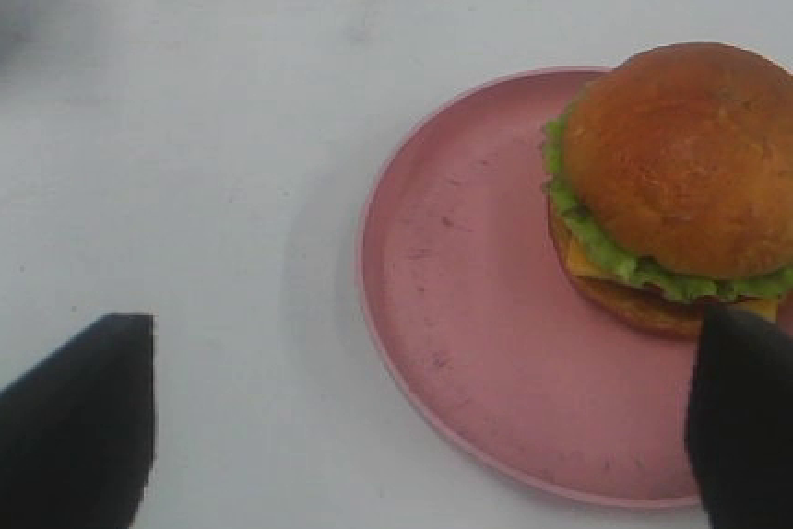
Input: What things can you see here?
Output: I can see a burger on a pink plate, a whitish surface under it, and the two black gripper fingers.
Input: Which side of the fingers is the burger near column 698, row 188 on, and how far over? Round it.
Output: right by 4 in
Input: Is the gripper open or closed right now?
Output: The gripper is open, with a wide gap between its two dark fingers.
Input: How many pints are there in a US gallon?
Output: There are 8 pints in a US gallon.
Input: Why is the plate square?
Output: It isn't square; it's round.
